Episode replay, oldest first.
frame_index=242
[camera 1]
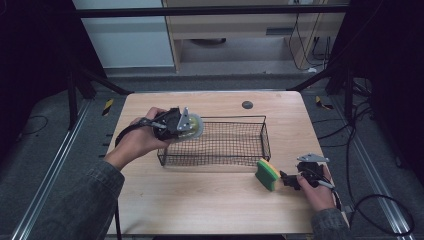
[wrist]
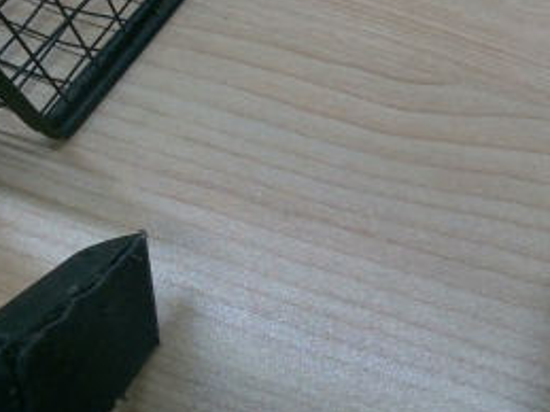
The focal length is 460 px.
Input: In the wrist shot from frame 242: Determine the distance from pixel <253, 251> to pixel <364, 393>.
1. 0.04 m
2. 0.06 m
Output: 1.
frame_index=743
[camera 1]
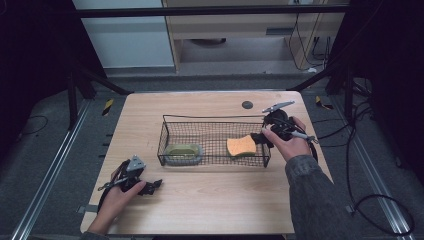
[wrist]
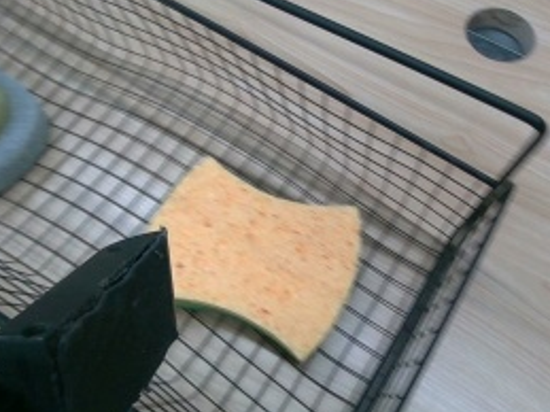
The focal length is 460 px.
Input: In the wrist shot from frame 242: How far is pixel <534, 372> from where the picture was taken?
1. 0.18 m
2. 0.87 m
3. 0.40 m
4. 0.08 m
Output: 4.
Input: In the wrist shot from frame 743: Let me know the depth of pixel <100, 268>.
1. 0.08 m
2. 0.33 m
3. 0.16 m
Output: 1.
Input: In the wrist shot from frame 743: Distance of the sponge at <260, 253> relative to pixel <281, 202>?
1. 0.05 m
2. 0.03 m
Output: 2.
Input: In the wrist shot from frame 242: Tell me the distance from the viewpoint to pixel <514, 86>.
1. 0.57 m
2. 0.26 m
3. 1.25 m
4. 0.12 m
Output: 4.
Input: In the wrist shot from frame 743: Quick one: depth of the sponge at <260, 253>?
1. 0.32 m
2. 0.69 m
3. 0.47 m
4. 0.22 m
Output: 4.
